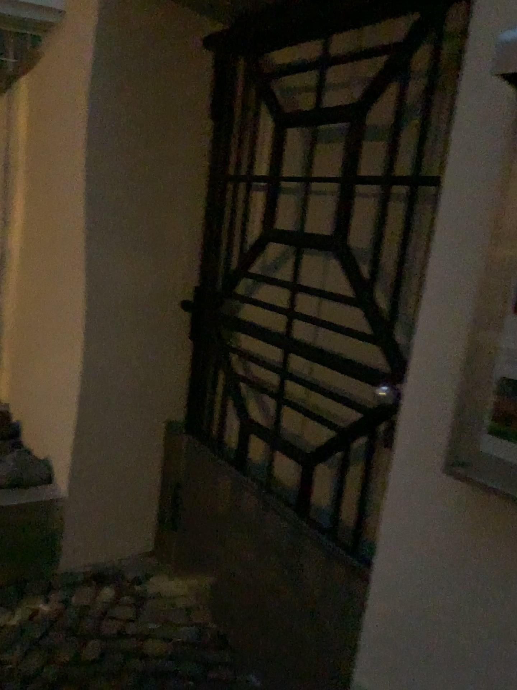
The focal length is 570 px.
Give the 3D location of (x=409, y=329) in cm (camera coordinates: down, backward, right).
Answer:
(-2, -134, 36)

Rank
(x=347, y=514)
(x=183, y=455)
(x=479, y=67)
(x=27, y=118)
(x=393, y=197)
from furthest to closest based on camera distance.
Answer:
1. (x=27, y=118)
2. (x=183, y=455)
3. (x=347, y=514)
4. (x=393, y=197)
5. (x=479, y=67)

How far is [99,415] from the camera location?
2.15 metres

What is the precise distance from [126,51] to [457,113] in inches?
55.9

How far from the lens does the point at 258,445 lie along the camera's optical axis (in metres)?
2.06

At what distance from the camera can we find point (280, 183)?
1907 mm

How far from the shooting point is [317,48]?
174cm

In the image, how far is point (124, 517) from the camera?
7.48ft

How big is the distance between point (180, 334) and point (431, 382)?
57.6 inches

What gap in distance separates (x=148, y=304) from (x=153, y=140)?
59 cm

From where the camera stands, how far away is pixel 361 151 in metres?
1.57

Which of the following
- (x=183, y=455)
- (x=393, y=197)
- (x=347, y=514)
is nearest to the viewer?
(x=393, y=197)

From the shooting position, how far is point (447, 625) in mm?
869

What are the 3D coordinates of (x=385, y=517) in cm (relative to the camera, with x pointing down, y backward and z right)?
(30, -95, 21)

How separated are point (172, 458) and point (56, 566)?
1.91 ft

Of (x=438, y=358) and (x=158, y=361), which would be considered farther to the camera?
(x=158, y=361)

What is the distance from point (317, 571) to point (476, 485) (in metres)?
0.93

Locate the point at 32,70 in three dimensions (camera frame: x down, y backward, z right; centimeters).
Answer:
(-150, -320, -126)

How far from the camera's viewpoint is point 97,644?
1846mm

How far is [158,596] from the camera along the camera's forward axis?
2.08 metres

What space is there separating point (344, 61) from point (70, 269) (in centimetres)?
134

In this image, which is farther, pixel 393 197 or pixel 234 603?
pixel 234 603

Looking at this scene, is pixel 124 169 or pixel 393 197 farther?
pixel 124 169
